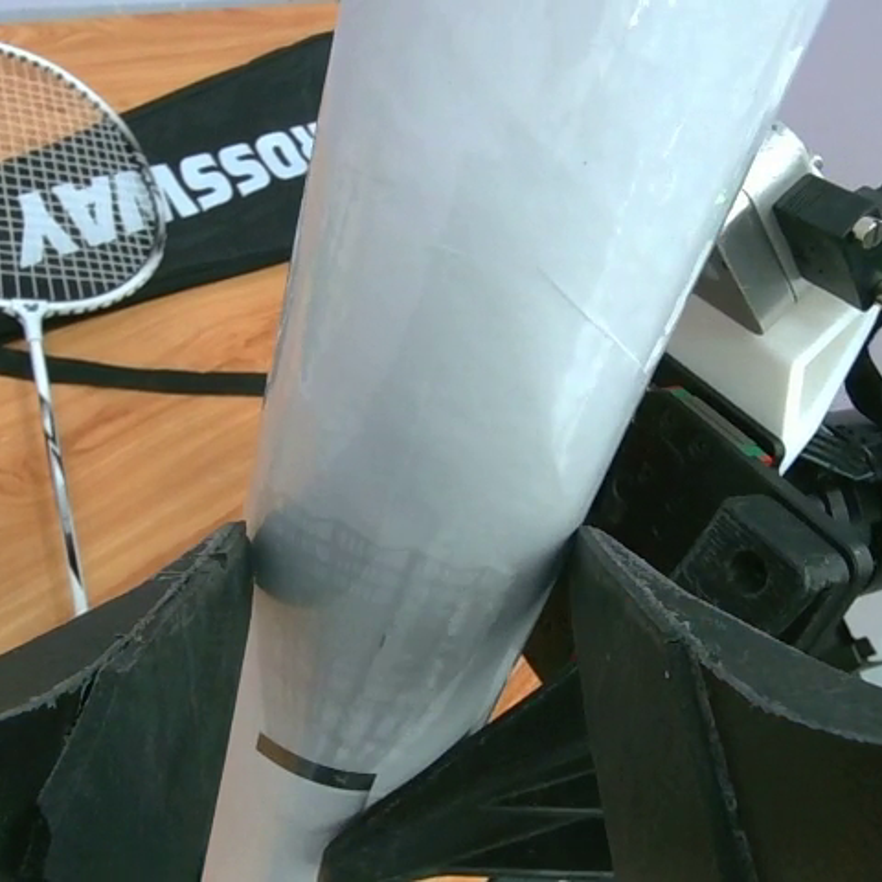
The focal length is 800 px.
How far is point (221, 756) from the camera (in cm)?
12.3
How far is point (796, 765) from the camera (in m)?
0.06
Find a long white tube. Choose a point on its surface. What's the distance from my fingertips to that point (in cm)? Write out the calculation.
Where the fingertips would meet: at (411, 542), depth: about 14.9 cm
Long white tube: at (542, 127), depth: about 10.1 cm
Ahead = object depth - fingertip depth = 10.1 - 14.9 = -4.8 cm
Right of the fingertips: about 1.7 cm
Down from the fingertips: about -5.8 cm
Straight-line distance = sqrt(ahead^2 + right^2 + down^2) = sqrt((-4.8)^2 + 1.7^2 + (-5.8)^2) = 7.7 cm
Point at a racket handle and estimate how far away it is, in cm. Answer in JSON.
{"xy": [28, 313], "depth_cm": 48.2}
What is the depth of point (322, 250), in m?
0.12
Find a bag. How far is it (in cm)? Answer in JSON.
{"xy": [223, 133], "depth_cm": 67.4}
